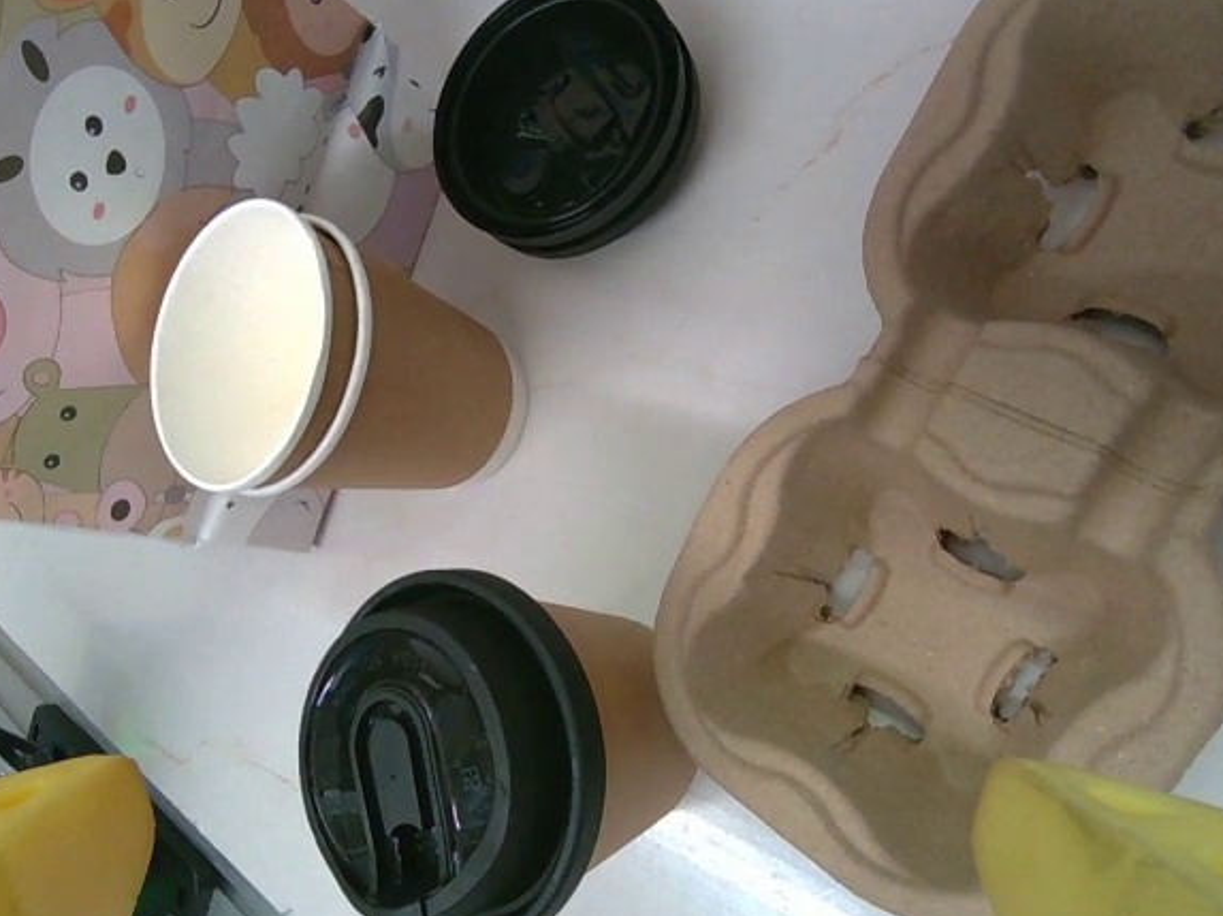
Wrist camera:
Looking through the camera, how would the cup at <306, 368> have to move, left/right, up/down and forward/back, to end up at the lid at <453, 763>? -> 45 mm to the right / 93 mm down / 46 mm back
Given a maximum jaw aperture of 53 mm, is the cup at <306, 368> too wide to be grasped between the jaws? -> yes
